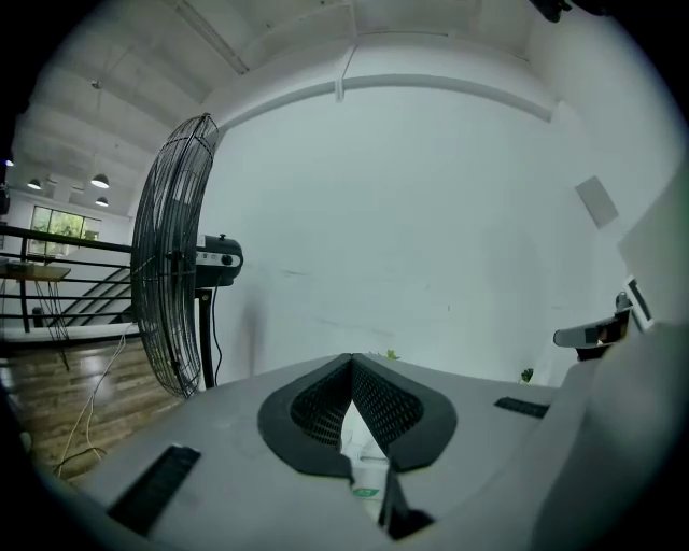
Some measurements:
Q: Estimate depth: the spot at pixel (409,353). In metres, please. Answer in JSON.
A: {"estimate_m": 0.466}
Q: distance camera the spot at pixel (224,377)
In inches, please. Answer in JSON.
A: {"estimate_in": 26.7}
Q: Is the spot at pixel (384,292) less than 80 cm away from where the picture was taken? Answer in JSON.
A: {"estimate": true}
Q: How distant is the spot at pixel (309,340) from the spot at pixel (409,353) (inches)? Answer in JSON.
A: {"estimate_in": 13.6}
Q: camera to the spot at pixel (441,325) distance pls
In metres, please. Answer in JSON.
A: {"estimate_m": 0.447}
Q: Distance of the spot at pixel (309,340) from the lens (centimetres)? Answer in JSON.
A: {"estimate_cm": 55.7}
